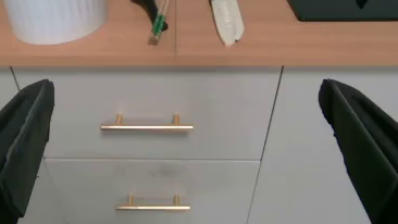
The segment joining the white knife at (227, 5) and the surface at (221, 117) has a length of 17.6 centimeters.
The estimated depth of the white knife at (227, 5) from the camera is 55.9 centimeters.
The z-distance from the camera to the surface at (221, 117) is 56.6 centimeters.
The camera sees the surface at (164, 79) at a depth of 50.9 centimeters.
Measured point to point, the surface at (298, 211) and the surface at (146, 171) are 33.3 centimeters apart.
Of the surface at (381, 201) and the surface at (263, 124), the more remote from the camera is the surface at (263, 124).
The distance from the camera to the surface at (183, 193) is 71.6 centimeters.
